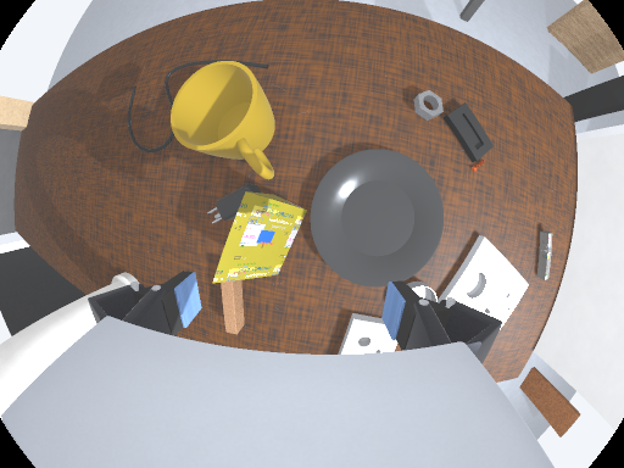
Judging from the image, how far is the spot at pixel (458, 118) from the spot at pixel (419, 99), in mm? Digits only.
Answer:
61
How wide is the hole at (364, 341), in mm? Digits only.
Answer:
16
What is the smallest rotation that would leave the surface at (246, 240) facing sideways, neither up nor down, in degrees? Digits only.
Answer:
26
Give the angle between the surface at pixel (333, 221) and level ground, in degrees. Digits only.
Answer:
24
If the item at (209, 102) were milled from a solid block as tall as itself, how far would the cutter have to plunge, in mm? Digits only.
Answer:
86
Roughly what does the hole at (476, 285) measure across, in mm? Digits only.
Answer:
37
